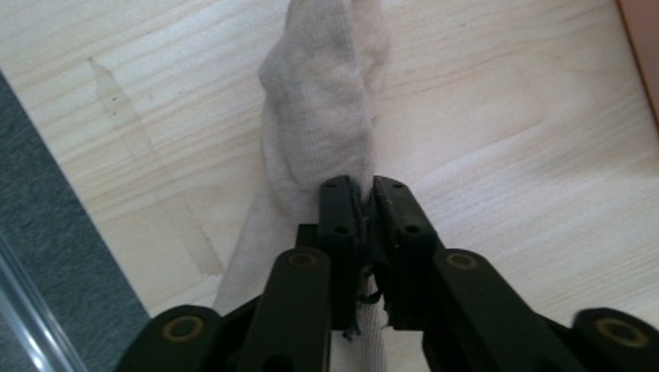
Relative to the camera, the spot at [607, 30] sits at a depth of 12.9 cm.
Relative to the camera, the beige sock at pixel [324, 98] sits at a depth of 9.8 cm.
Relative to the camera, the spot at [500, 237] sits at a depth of 14.2 cm.
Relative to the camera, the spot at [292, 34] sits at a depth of 9.7 cm.
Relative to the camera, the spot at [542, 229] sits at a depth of 14.2 cm.
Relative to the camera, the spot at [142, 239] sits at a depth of 13.8 cm.
